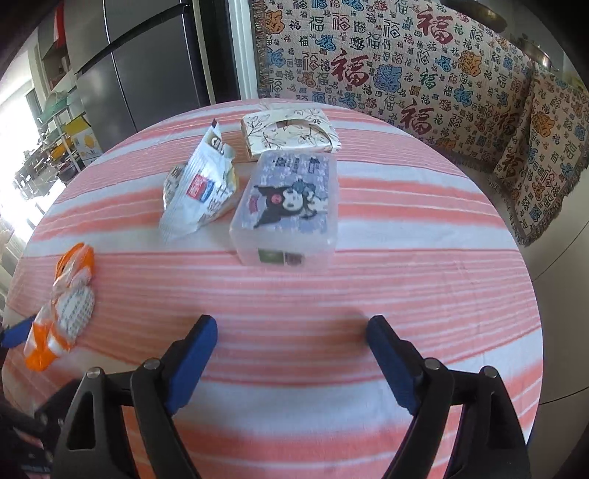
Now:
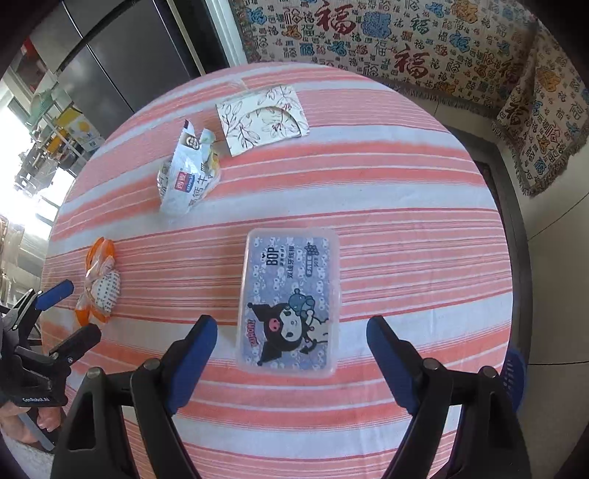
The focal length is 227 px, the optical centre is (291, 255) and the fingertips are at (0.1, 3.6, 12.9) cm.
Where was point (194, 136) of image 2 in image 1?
[220, 139]
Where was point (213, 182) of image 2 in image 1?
[232, 201]
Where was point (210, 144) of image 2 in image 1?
[230, 159]
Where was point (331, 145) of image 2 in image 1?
[363, 180]
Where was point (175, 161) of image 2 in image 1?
[192, 162]
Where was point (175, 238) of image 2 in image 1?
[173, 261]
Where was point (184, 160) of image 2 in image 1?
[206, 161]
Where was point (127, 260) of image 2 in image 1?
[107, 279]
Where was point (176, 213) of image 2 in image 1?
[180, 228]
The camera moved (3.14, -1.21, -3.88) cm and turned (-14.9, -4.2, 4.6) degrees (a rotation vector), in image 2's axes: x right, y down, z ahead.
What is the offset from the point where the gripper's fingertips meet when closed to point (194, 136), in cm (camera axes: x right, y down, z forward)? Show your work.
In image 1: (220, 139)
Lens distortion: too large to triangulate
Depth by eye ≈ 15.5 cm
Right of the camera ≈ -7.9 cm
Down from the camera ≈ -9.7 cm
From the fingertips = (right, down, depth) - fingertips = (-7.9, -9.7, 15.5) - (0.1, 3.6, 12.9) = (-8.0, -13.3, 2.6) cm
Between the fingers? no
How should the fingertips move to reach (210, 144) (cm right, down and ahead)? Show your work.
In image 1: (230, 159)
Lens distortion: too large to triangulate
Depth by eye ≈ 19.1 cm
Right of the camera ≈ -7.9 cm
Down from the camera ≈ -10.7 cm
From the fingertips = (right, down, depth) - fingertips = (-7.9, -10.7, 19.1) - (0.1, 3.6, 12.9) = (-8.0, -14.3, 6.2) cm
Between the fingers? no
